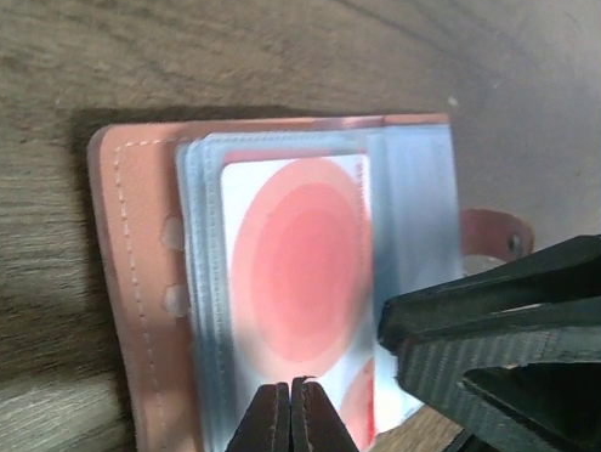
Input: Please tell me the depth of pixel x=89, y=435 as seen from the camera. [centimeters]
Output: Roughly 8.3 cm
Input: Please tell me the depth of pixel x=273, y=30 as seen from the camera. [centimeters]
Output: Roughly 11.9 cm
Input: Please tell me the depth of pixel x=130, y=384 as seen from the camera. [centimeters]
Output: Roughly 8.5 cm
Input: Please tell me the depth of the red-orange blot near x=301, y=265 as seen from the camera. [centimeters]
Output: Roughly 11.0 cm
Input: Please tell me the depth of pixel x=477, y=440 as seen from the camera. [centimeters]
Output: Roughly 27.8 cm
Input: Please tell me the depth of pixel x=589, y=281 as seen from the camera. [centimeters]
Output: Roughly 14.2 cm
